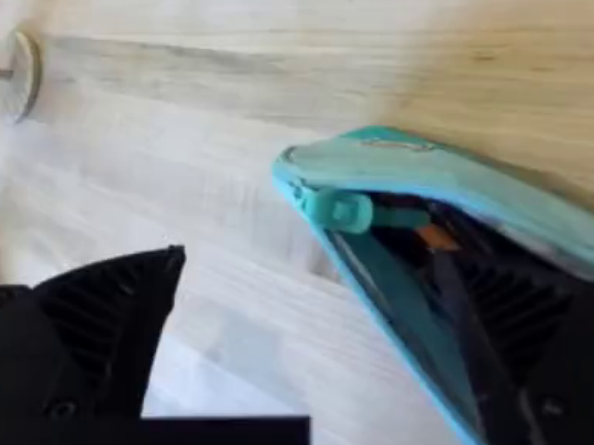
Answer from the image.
Q1. Find the real distance, not the image one, between the point at x=493, y=89 and the peg located at x=22, y=75. (in mm) No need to be exact. Use a full sentence.
A1. Taking depth into account, the point at x=493, y=89 and the peg located at x=22, y=75 are 512 mm apart.

Q2. Is the peg located at x=22, y=75 more in the foreground than the point at x=429, y=43?
A2. No.

Q3. Tell me which of the point at x=339, y=318 and the point at x=94, y=78 sits nearer to the lens. Use a full sentence.
A3. Of the point at x=339, y=318 and the point at x=94, y=78, the one in front from the camera's view is the point at x=339, y=318.

Q4. Tell me how far it is between the point at x=429, y=305 and the point at x=94, y=78. (in mm) No need to be exact. Use a full sentence.
A4. The estimated distance from the point at x=94, y=78 to the point at x=429, y=305 is 419 mm.

Q5. Which is at less depth: the point at x=429, y=305 or the point at x=493, y=89? Use a full sentence.
A5. In the depth comparison of the point at x=429, y=305 and the point at x=493, y=89, the closer one is the point at x=429, y=305.

